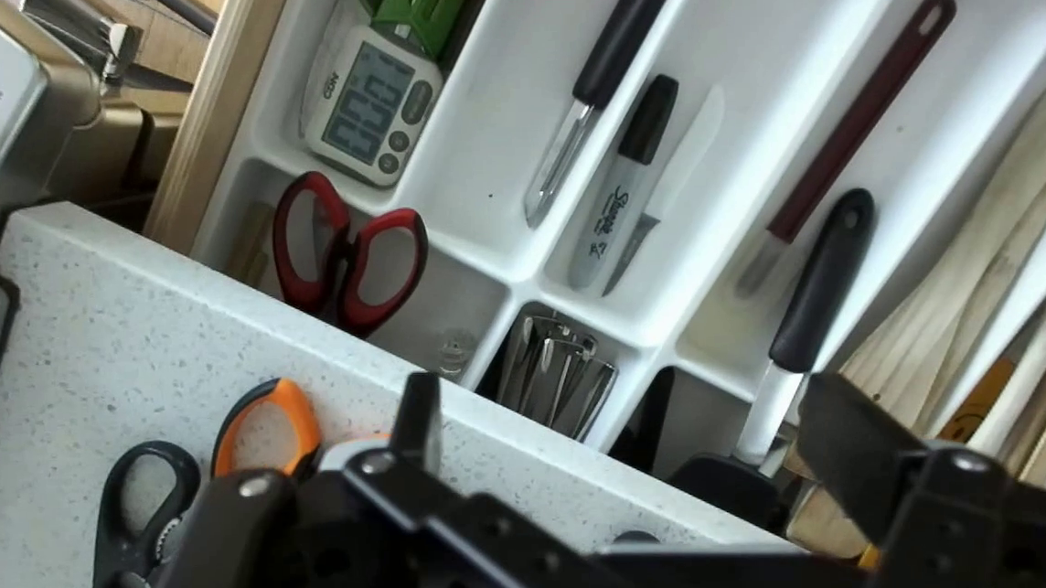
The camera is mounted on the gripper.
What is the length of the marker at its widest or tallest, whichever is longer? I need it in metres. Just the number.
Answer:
0.14
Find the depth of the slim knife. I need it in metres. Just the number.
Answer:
0.42
